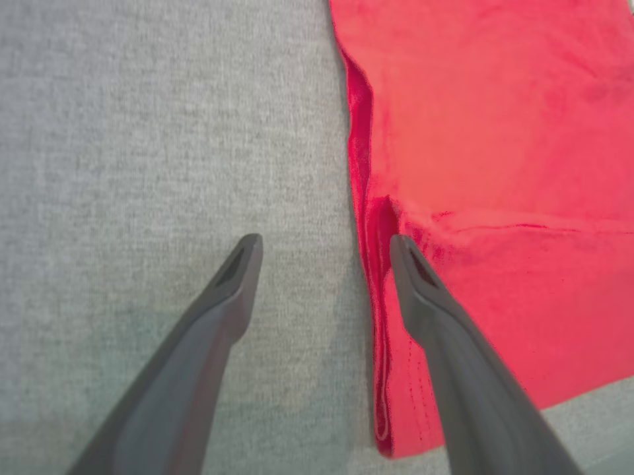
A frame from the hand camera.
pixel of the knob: not in the image
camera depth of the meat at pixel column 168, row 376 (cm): not in frame
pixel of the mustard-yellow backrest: not in view
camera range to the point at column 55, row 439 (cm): 8.9
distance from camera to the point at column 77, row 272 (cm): 9.5
